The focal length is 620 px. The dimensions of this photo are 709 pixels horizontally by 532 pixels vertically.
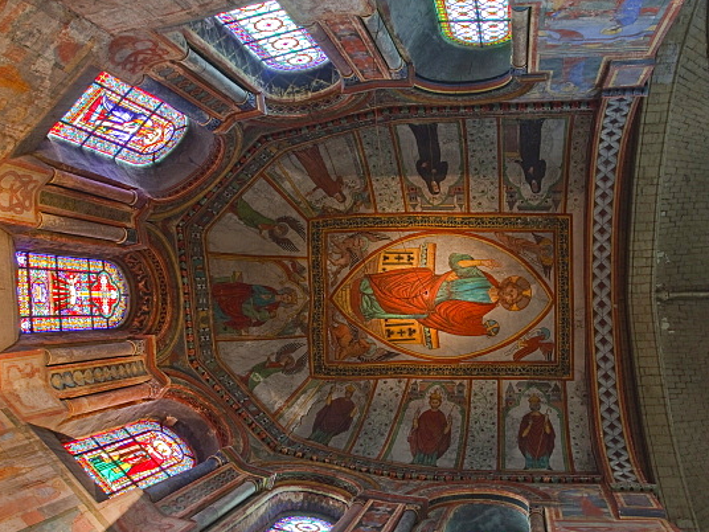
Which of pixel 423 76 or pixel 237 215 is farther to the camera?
pixel 237 215

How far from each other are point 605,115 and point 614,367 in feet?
14.3

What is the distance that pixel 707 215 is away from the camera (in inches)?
400

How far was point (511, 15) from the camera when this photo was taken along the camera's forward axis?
23.7 feet

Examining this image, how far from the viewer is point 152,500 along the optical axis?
9.05 metres

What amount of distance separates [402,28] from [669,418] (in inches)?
294

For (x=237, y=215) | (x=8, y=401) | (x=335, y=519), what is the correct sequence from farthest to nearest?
1. (x=237, y=215)
2. (x=335, y=519)
3. (x=8, y=401)

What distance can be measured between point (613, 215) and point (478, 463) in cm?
508

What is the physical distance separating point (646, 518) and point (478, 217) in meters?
5.93

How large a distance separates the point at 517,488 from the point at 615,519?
5.59ft

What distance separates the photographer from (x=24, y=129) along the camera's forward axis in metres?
8.06

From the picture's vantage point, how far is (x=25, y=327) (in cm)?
919

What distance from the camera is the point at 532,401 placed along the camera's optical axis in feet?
37.4

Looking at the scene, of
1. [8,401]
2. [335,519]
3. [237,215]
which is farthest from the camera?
[237,215]

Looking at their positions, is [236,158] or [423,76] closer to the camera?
[423,76]

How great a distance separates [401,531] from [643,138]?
713 cm

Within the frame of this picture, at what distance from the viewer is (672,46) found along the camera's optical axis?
8.72 meters

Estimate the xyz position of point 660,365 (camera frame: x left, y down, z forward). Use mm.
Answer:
(-5309, 1728, 10137)

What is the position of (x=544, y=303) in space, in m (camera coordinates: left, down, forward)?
(-3.67, 0.73, 11.54)

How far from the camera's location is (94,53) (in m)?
7.44

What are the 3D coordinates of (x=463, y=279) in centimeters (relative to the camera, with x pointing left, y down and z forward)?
(-216, 29, 1189)

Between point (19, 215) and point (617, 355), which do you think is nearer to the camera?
point (19, 215)

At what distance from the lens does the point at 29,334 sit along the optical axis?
9203 mm
